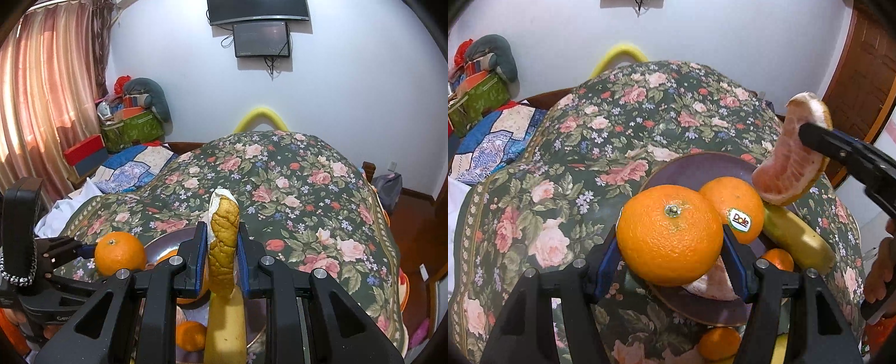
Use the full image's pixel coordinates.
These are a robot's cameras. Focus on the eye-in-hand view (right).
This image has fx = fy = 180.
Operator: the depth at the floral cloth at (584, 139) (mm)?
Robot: 293 mm
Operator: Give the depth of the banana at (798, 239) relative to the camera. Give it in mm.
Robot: 133 mm
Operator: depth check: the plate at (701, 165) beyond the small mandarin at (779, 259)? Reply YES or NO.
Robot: YES
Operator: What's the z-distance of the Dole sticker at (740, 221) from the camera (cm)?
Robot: 12.5 cm
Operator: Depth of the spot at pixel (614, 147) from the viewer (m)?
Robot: 0.292 m
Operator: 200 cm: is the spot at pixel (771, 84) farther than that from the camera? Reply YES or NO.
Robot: NO
